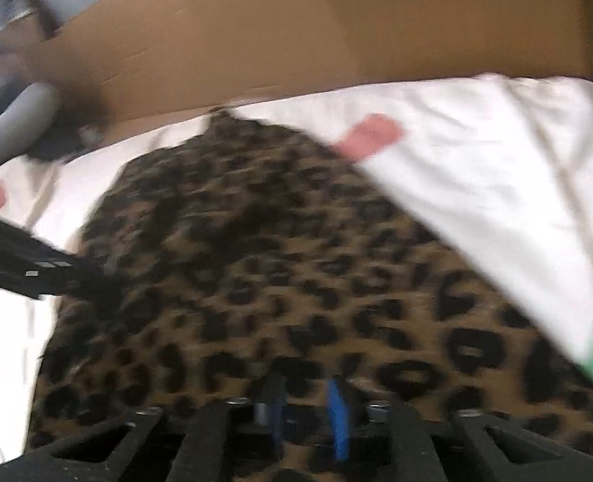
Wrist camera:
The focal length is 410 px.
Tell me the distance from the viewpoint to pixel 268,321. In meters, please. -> 0.208 m.
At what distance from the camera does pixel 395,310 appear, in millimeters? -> 190 mm.
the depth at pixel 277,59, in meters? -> 0.448 m.
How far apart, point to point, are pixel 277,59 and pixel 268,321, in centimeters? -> 34.8 cm.
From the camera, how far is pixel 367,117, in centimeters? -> 35.0 cm.
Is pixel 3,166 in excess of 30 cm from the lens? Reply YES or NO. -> YES.
